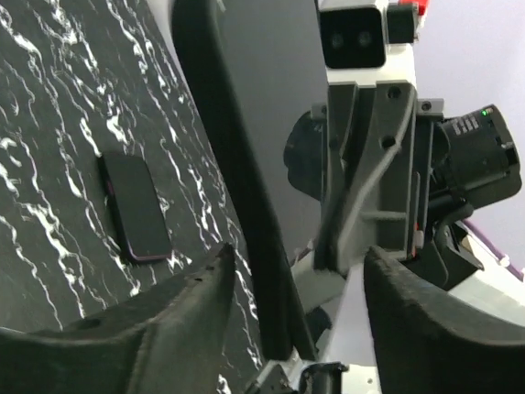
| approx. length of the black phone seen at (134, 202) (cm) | 15.2 |
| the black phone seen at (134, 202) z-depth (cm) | 50.8 |
